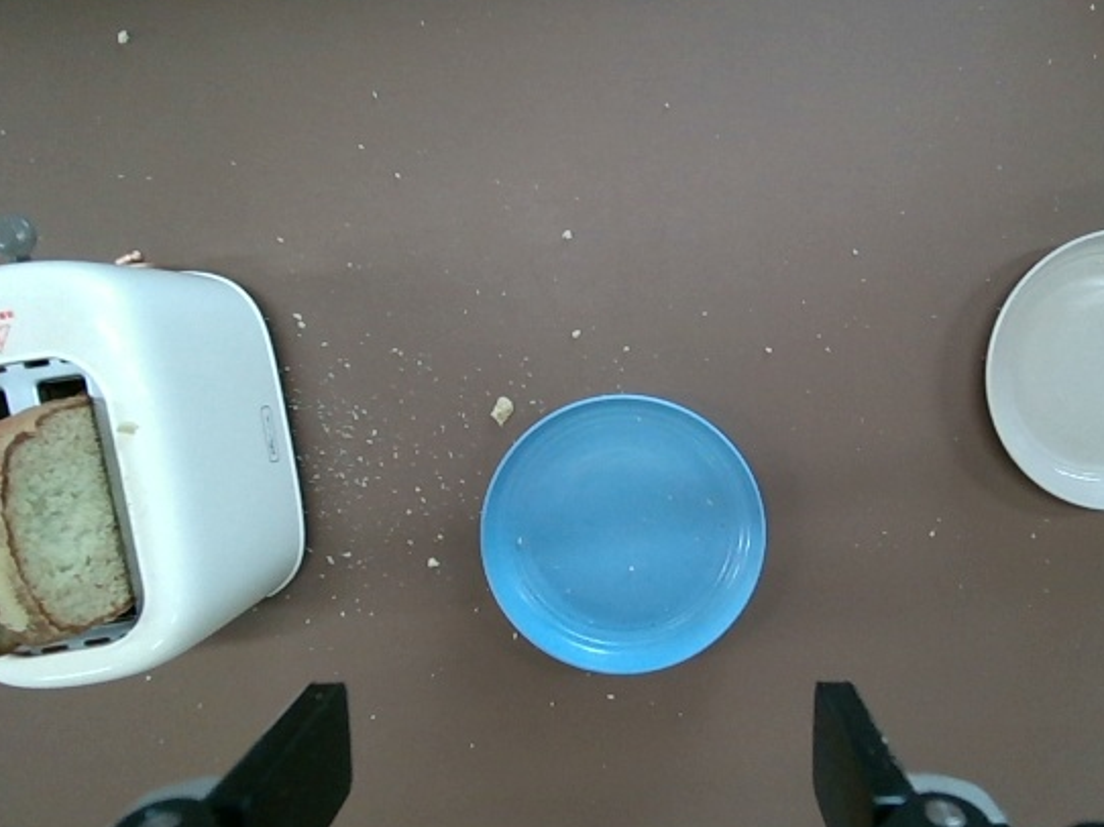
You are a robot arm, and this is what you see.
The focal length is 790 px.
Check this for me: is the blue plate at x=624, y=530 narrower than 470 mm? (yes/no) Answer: yes
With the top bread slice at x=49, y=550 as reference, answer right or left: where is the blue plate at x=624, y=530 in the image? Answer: right
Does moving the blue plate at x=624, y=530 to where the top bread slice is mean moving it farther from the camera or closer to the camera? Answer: closer
